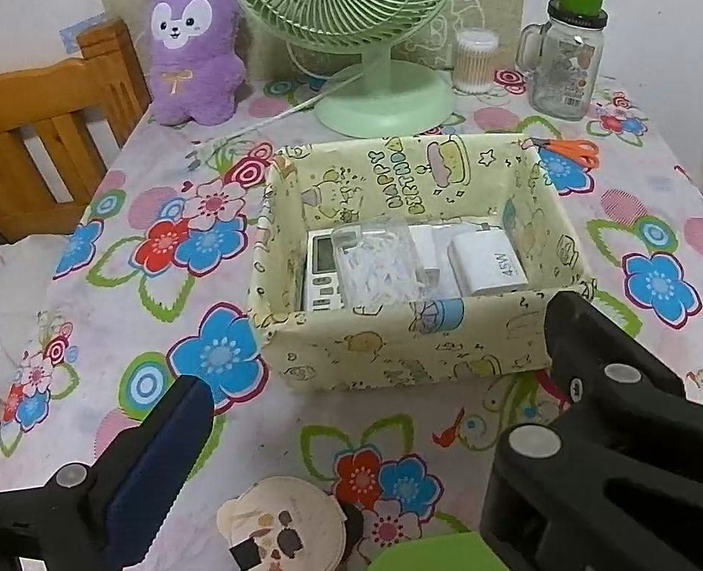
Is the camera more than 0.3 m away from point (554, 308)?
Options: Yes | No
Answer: No
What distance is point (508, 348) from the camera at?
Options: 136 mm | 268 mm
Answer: 268 mm
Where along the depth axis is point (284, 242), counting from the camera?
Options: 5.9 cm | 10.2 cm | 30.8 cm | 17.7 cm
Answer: 30.8 cm
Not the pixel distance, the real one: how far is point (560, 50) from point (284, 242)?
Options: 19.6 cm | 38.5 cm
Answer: 38.5 cm
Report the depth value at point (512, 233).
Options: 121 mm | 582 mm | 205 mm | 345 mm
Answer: 345 mm
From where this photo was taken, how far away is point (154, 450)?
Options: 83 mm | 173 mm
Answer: 83 mm
